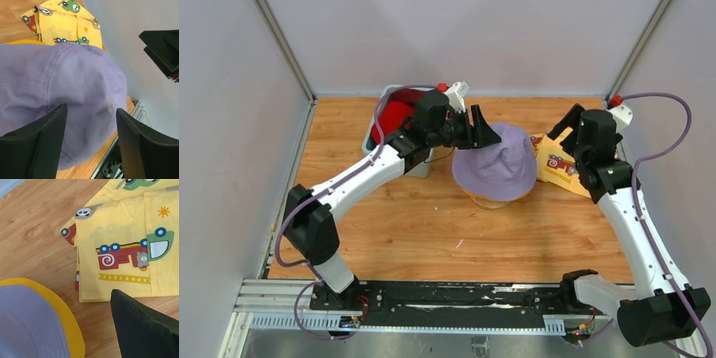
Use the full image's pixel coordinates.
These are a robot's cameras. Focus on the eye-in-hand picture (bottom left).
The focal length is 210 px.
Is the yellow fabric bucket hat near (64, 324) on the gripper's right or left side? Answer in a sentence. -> To center on the yellow fabric bucket hat near (64, 324), the arm must translate right.
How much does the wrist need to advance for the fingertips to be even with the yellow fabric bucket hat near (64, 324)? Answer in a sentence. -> The approach-axis offset between the TCP and the yellow fabric bucket hat near (64, 324) is 52 mm.
